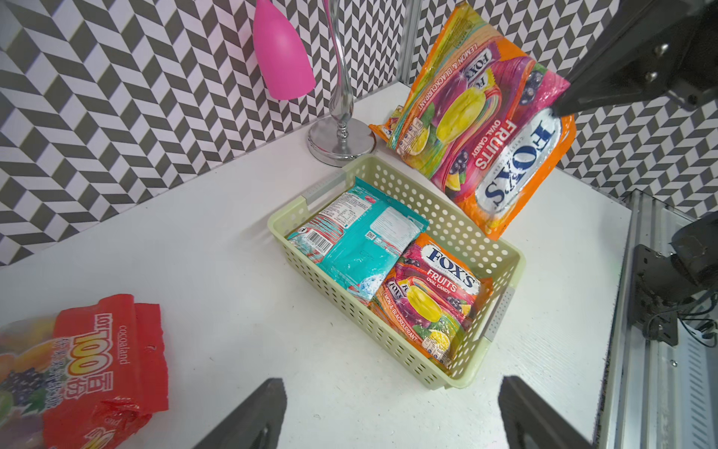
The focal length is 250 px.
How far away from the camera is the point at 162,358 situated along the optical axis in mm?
270

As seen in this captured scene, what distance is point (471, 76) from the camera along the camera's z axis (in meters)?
0.252

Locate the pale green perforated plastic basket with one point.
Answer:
(350, 307)

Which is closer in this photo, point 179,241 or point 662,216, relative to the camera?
point 179,241

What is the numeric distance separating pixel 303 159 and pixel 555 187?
0.569 m

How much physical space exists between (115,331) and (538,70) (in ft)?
1.518

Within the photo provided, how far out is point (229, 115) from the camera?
0.462 m

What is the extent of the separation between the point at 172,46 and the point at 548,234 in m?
0.679

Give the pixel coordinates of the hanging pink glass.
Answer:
(281,57)

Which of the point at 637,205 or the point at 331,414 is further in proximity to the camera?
the point at 637,205

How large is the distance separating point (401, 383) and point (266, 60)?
48.9 centimetres

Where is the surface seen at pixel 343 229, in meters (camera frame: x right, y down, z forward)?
(-0.048, -0.011, 0.352)

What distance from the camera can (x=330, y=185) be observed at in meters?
0.388

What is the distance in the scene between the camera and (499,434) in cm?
6.2

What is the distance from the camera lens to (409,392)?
0.309m

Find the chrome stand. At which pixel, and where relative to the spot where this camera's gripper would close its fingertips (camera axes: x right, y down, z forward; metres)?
(341, 135), offset (-0.079, -0.261, 0.456)

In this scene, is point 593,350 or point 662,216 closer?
point 593,350

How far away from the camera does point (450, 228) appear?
1.358 feet

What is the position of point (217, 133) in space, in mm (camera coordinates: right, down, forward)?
(-295, -180, 461)

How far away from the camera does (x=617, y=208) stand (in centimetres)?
56.6
